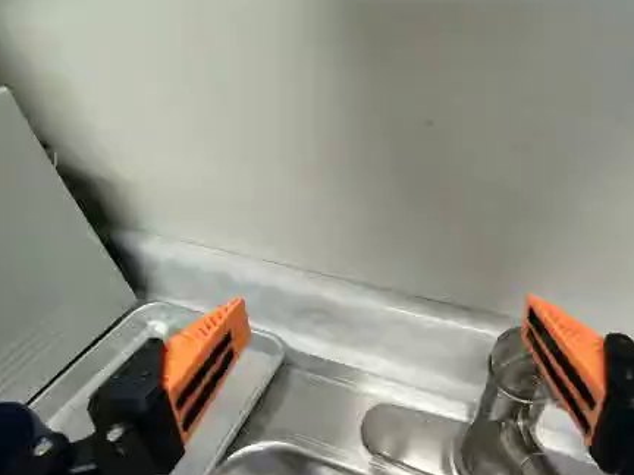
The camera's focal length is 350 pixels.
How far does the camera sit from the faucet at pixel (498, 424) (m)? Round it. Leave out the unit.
0.25
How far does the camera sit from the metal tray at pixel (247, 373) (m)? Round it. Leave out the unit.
0.45
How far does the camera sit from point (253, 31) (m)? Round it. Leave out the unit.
0.29
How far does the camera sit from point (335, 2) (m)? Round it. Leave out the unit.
0.24
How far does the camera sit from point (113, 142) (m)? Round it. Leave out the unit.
0.46
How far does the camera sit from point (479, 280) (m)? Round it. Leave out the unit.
0.34
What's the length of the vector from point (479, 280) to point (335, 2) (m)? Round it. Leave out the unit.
0.28
